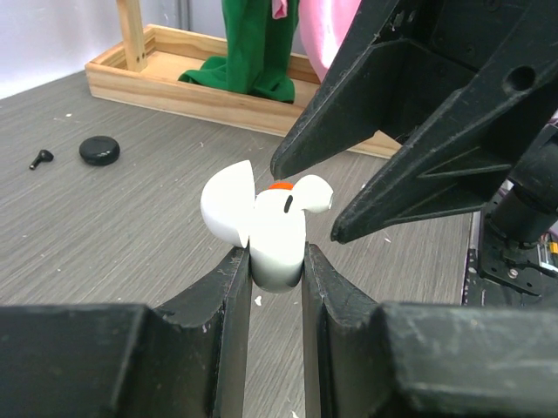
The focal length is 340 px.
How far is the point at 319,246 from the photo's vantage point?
400 millimetres

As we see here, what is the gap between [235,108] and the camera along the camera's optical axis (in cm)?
53.5

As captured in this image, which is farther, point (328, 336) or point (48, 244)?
point (48, 244)

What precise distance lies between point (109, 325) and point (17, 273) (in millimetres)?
373

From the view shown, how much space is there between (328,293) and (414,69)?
0.126 metres

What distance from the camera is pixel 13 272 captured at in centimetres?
32.1

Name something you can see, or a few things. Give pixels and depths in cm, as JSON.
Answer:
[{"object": "charging case", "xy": [277, 238], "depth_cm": 12.0}]

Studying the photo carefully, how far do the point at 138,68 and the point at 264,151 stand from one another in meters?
0.313

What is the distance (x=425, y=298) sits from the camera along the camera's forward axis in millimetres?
367

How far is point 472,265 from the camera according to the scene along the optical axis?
41.3 cm

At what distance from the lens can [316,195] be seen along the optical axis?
0.433 feet

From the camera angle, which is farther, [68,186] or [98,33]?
[98,33]

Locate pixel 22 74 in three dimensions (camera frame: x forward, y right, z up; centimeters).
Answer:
(56.0, -42.7, 22.6)

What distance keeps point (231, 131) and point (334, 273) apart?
471mm

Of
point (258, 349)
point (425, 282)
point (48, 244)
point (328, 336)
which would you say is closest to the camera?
point (328, 336)

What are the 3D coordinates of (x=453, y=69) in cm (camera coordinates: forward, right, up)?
(14.8, 7.7, 6.2)

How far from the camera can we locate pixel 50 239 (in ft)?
1.156

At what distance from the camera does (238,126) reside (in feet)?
1.826
